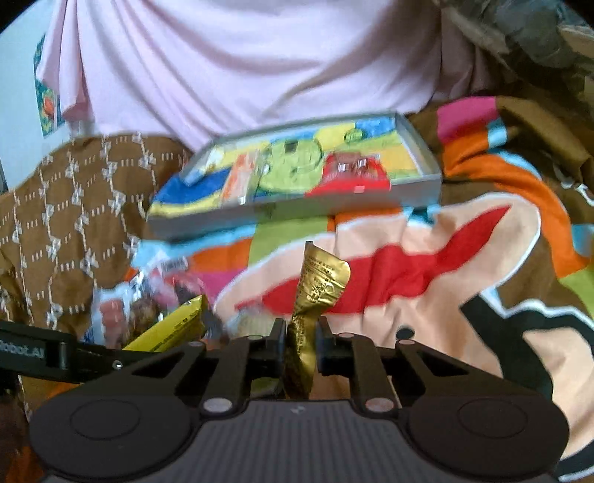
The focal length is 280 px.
I want to know how far the orange-white packet at pixel x=241, y=178 is from the grey tray at pixel x=297, y=215. A rough figure will do.
=> roughly 4 inches
I want to know how far the crumpled gold wrapper snack at pixel x=318, y=290 is from the pink sheet at pixel x=241, y=66. A rough figure will do.
=> roughly 19 inches
I want to know how far point x=437, y=91 is from the red packet at pixel x=351, y=172. A rough figure will do.
=> roughly 12 inches
